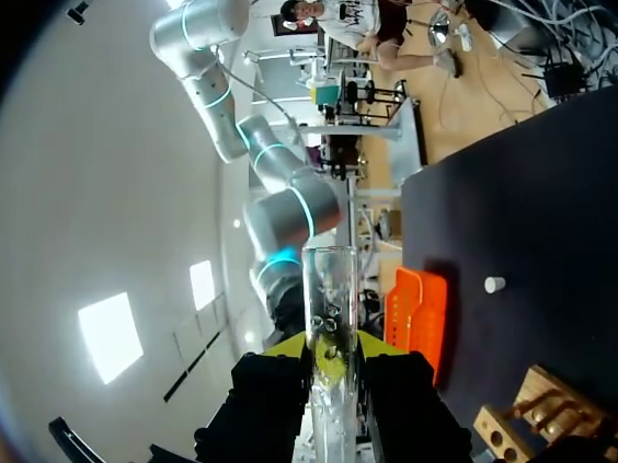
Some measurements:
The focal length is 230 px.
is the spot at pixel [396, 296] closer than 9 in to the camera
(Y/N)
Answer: N
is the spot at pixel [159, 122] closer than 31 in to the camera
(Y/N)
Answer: N
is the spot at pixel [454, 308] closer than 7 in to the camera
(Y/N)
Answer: N
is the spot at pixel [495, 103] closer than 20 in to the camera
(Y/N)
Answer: N
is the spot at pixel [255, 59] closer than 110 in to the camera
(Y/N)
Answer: N
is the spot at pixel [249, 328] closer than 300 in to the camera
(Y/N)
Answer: Y
